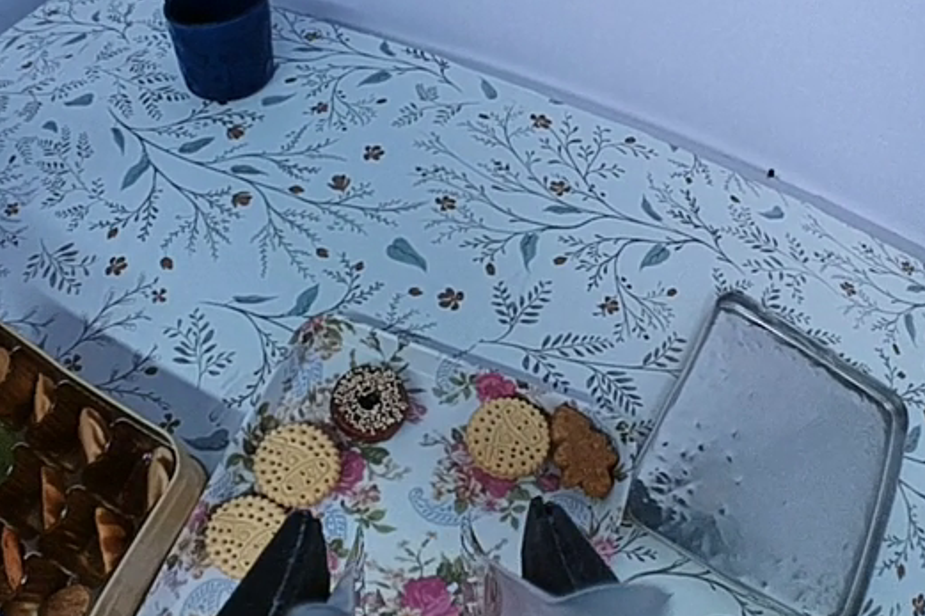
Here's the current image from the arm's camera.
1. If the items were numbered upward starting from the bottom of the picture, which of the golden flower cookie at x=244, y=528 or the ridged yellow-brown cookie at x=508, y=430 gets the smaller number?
the golden flower cookie
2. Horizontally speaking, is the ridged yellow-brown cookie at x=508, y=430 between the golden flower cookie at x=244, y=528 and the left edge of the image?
no
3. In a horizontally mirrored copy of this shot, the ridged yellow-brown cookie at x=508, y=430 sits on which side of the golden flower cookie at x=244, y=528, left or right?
left
